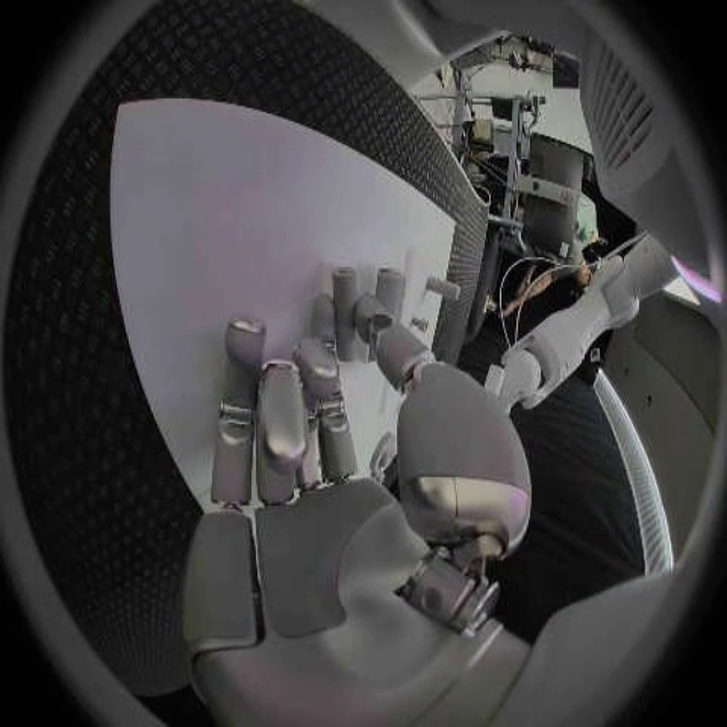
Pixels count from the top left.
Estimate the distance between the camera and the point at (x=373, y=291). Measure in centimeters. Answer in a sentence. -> The distance between the lens and the point at (x=373, y=291) is 17.6 centimetres.
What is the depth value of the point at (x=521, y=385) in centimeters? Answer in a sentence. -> The distance from the camera to the point at (x=521, y=385) is 31.8 centimetres.
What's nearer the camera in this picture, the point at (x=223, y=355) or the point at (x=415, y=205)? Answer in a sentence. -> Out of the point at (x=223, y=355) and the point at (x=415, y=205), closest to the camera is the point at (x=223, y=355).
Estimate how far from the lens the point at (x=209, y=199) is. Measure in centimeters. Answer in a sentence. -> Measured from the camera, the point at (x=209, y=199) is 6.6 centimetres away.
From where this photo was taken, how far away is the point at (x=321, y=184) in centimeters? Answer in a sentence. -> The depth of the point at (x=321, y=184) is 10.6 centimetres.
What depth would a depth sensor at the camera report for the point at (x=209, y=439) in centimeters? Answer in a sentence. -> The point at (x=209, y=439) sits 10.0 centimetres from the camera.
